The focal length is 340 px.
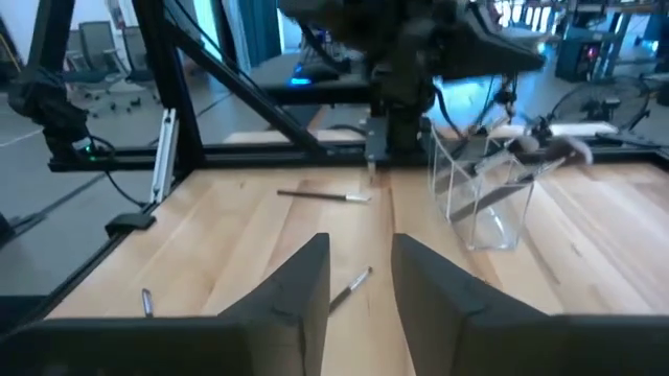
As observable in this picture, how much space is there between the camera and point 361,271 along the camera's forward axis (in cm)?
34.2

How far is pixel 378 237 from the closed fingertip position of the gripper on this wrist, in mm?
283

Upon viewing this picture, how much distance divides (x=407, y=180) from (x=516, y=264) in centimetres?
20.2

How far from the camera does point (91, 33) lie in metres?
3.764

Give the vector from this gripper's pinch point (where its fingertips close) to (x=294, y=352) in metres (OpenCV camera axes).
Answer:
(-0.016, 0.005, -0.060)

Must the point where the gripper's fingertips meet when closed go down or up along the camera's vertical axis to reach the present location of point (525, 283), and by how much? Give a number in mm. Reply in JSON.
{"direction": "down", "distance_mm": 69}

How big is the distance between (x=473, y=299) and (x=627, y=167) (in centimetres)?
59.1

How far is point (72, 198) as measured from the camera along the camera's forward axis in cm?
222.2

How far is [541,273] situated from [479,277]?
0.198ft

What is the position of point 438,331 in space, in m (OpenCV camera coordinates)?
(0.022, 0.030, 0.071)

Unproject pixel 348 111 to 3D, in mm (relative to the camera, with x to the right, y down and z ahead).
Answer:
(43, -195, 842)

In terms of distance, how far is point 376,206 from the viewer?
1.458 feet

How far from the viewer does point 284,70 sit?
3.233 ft

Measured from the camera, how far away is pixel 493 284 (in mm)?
314

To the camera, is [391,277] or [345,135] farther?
[345,135]

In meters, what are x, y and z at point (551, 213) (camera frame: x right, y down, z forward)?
(0.266, 0.029, 0.406)

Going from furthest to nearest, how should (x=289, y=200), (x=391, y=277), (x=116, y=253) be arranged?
1. (x=289, y=200)
2. (x=116, y=253)
3. (x=391, y=277)

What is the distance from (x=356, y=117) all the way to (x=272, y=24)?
4.034m

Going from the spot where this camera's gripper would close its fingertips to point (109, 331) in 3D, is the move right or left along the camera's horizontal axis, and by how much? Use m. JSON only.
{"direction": "left", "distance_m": 0.033}

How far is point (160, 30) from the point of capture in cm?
47.6

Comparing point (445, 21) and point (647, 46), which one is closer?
point (445, 21)

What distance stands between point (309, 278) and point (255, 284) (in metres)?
0.282

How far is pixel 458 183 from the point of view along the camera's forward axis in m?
0.374

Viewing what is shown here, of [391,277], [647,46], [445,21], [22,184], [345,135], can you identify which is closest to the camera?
[445,21]

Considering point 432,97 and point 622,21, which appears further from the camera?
point 622,21

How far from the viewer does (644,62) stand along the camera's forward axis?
3.406 meters

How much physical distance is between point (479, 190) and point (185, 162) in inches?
18.09
